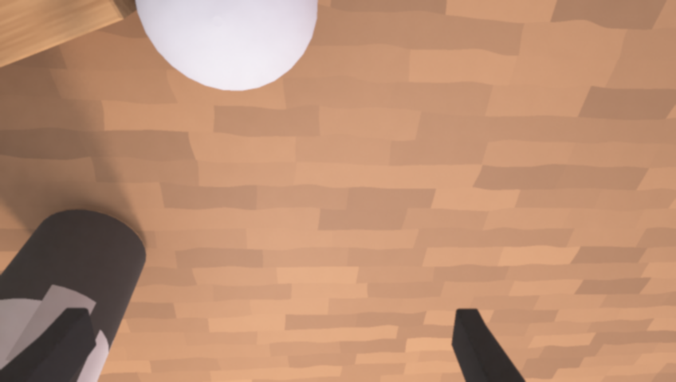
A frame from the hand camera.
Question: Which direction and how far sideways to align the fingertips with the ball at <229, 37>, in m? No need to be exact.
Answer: 0.01 m to the left to line up with the ball at <229, 37>.

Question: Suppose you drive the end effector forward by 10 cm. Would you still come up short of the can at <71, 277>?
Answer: No.

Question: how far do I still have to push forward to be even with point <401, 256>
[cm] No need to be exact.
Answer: That'd be 12 cm.

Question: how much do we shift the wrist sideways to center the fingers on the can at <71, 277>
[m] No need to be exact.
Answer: I'd say 0.09 m to the left.

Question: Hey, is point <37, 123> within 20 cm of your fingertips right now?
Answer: Yes.

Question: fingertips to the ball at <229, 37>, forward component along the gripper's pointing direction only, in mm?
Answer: Approximately 25 mm.

